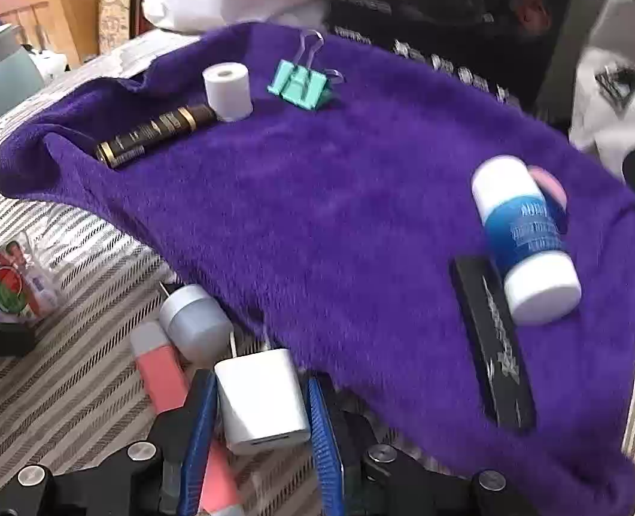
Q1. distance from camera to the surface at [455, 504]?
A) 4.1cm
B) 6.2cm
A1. B) 6.2cm

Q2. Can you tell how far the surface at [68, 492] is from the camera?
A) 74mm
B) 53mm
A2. B) 53mm

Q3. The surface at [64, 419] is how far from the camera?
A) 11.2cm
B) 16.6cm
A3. A) 11.2cm

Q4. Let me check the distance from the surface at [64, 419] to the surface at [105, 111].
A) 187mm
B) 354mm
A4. A) 187mm

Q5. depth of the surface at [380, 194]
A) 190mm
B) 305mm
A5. A) 190mm

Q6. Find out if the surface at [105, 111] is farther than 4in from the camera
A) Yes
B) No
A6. A) Yes

